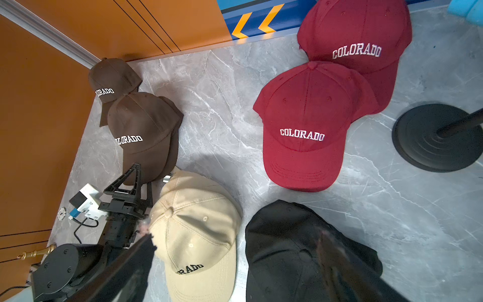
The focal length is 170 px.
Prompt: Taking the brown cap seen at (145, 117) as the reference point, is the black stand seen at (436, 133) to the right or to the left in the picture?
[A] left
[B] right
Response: [B]

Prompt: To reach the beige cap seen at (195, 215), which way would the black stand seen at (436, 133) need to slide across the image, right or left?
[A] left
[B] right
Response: [A]

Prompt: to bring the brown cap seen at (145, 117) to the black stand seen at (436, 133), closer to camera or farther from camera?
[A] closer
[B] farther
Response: [A]

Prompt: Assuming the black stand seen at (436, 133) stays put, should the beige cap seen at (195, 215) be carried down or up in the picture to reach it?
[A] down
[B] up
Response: [B]

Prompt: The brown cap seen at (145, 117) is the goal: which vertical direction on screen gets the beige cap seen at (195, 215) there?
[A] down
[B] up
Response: [B]

